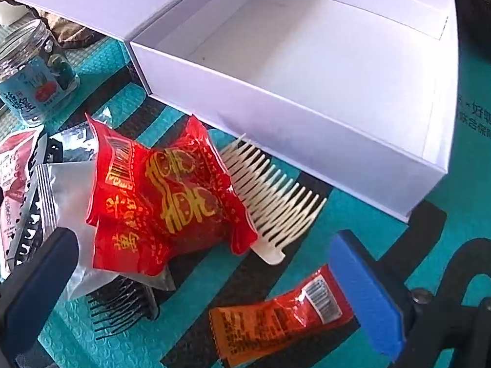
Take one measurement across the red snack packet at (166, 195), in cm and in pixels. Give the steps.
Real size ≈ 7.9 cm
Edges: (91, 196), (236, 195)
Apparent size = √((236 − 91)² + (196 − 195)²) = 145 px
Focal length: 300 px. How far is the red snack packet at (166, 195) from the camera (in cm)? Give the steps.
Distance from the camera = focal length × real size / apparent size = 300 × 7.9 / 145 = 16.3 cm
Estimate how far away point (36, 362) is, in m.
0.141
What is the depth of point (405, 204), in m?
0.146
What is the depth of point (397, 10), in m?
0.248
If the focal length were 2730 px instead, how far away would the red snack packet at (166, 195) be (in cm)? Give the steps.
Distance from the camera = focal length × real size / apparent size = 2730 × 7.9 / 145 = 148.7 cm
